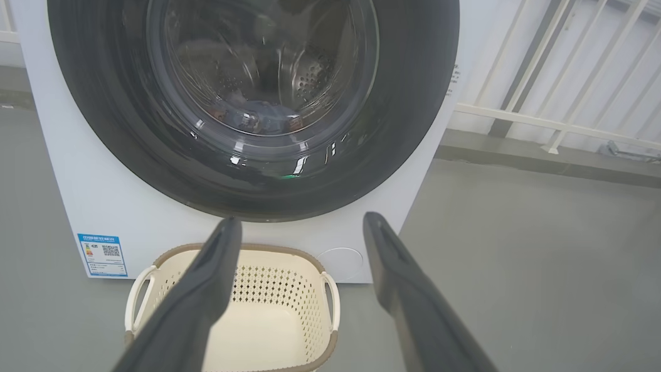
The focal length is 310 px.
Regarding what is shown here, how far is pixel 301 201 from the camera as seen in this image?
1.511 ft

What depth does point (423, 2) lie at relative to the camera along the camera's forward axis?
34.4cm

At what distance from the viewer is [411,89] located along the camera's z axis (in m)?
0.400

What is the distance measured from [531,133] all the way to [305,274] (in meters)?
1.489

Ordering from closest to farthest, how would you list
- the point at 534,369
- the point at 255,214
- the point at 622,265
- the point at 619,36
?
the point at 255,214 → the point at 534,369 → the point at 622,265 → the point at 619,36

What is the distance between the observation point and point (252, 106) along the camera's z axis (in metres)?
0.449

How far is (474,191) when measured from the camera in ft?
3.840

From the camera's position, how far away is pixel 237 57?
15.94 inches

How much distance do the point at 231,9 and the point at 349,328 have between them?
1.840 feet

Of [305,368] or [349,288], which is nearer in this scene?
[305,368]

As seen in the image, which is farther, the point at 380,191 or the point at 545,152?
the point at 545,152

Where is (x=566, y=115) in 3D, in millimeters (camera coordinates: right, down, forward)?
(1128, -339, 1488)

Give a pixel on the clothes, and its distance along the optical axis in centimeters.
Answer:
(268,115), 46.1 centimeters

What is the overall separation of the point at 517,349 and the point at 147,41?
836 mm

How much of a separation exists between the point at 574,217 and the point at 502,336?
729 millimetres

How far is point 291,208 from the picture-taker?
465mm

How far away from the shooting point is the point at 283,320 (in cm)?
57.9

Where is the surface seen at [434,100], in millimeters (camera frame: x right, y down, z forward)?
(136, -111, 403)
